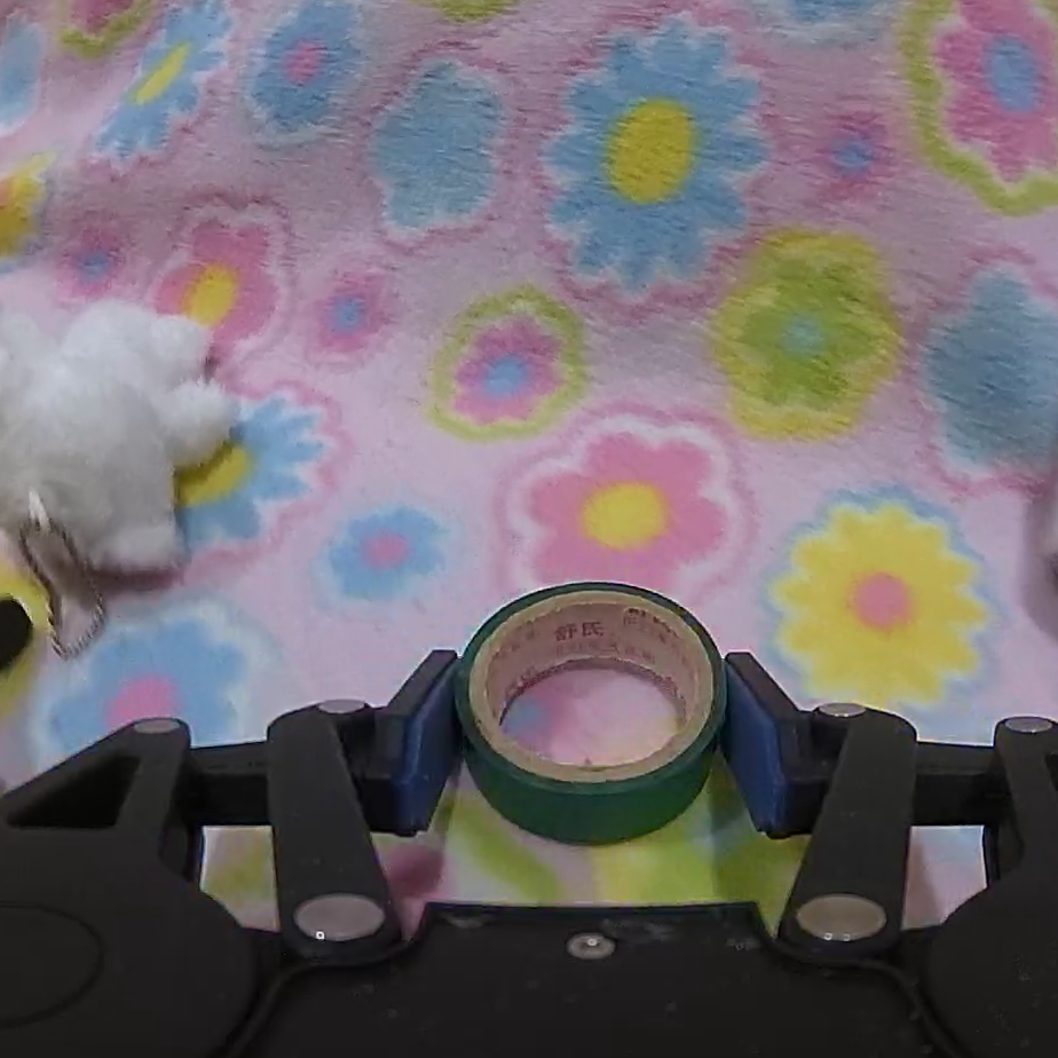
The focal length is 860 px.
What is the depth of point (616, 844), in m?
0.138
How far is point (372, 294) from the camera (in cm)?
25.6
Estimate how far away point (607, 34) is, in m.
0.224
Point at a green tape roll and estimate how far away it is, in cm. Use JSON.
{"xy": [570, 626], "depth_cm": 14.8}
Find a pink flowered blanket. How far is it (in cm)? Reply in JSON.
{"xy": [595, 115], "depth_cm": 23.1}
